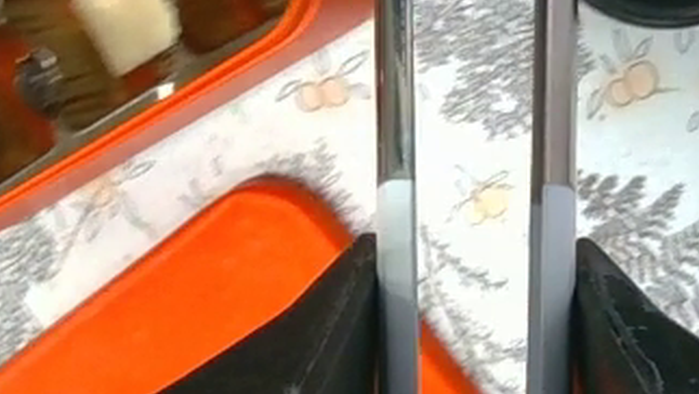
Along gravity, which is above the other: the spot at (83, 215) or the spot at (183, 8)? the spot at (183, 8)
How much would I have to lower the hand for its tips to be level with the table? 14.3 centimeters
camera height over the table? 28.4 centimeters
